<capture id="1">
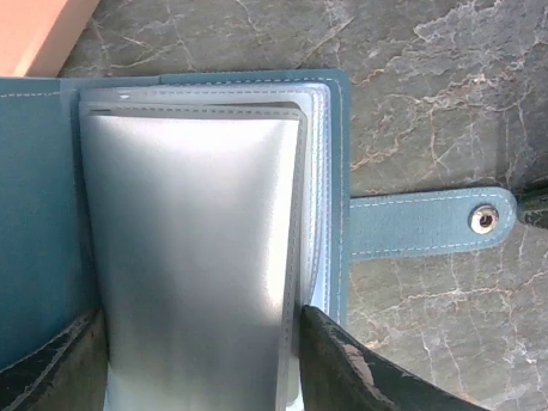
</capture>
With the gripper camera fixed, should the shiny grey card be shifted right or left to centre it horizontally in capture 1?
right
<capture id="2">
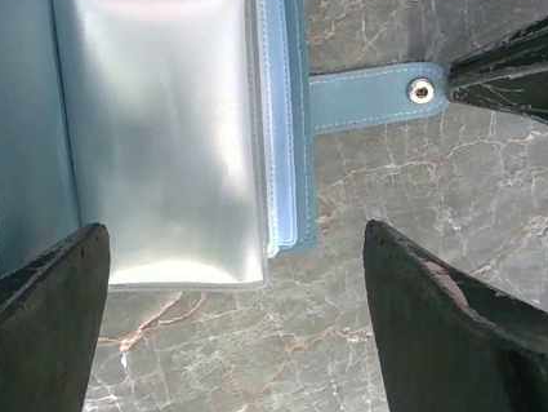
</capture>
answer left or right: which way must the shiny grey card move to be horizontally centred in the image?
right
